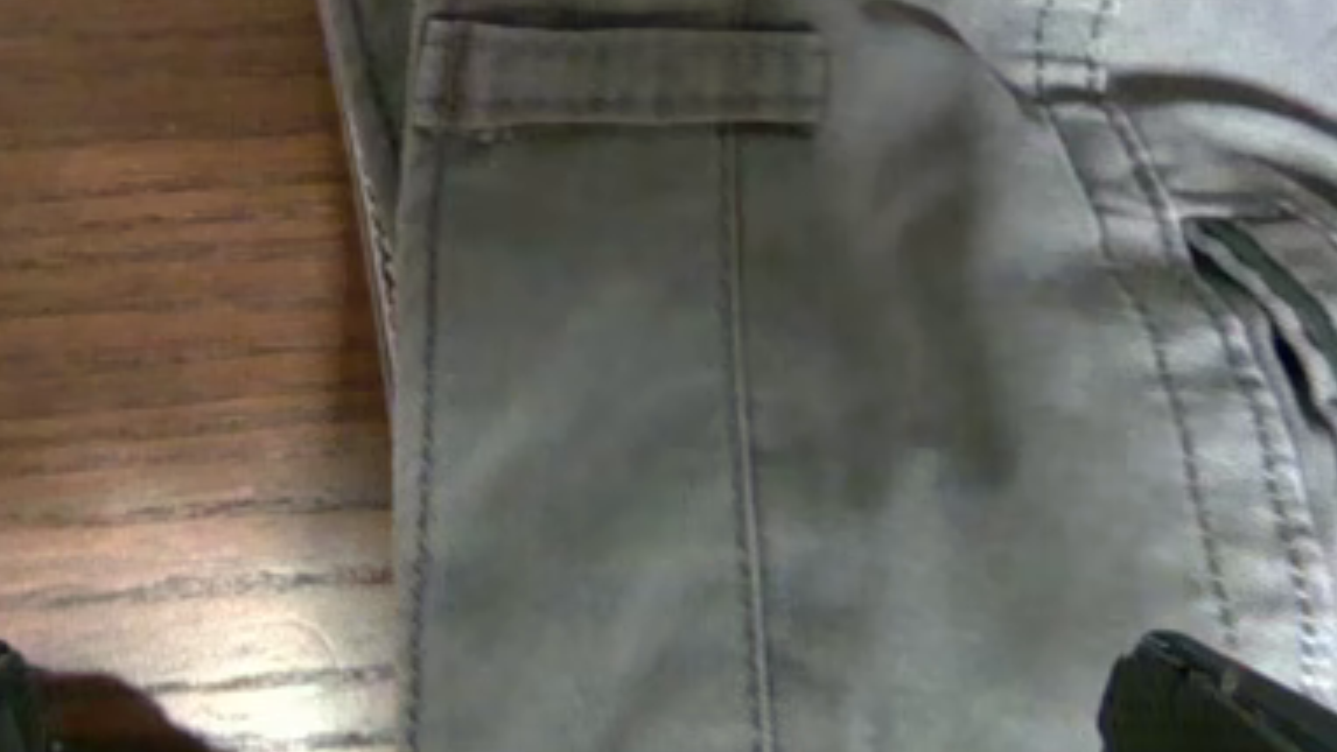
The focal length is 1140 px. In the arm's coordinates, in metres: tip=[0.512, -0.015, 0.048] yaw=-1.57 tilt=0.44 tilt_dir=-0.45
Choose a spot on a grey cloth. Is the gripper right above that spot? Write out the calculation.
Grey cloth: at (1013, 43)
Going straight down, the gripper lands at: (528, 616)
Gap right in the picture ≈ 0.059 m
Gap up in the picture ≈ 0.061 m
Picture right, in the arm's axes = (cos(yaw), sin(yaw)) = (cos(-1.57), sin(-1.57)) = (0.001, -1.000)
Picture up, in the arm's axes = (-sin(yaw), cos(yaw)) = (1.000, 0.001)
Move = gap right * picture right + gap up * picture up = 0.059 * (0.001, -1.000) + 0.061 * (1.000, 0.001) = (0.061, -0.059) m
New position = tip + move = (0.512, -0.015) + (0.061, -0.059) = (0.573, -0.074) m
Distance to move = sqrt(0.061^2 + (-0.059)^2) = 0.085 m
Lined up (within 0.02 m)? 0.085 >= 0.02, so no
